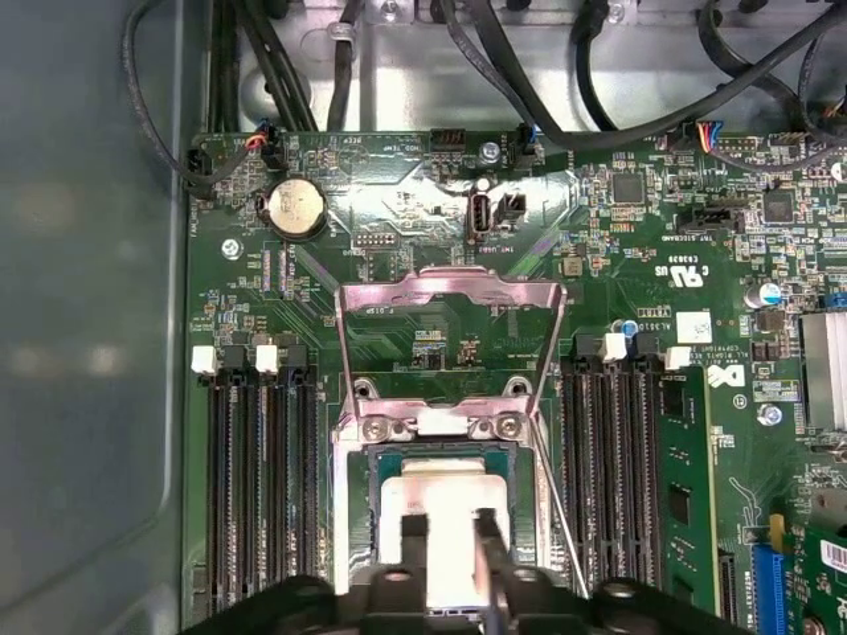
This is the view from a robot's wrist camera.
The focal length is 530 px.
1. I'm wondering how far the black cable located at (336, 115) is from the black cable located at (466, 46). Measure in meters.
0.083 m
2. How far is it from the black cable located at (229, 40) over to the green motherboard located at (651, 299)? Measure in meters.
0.195 m
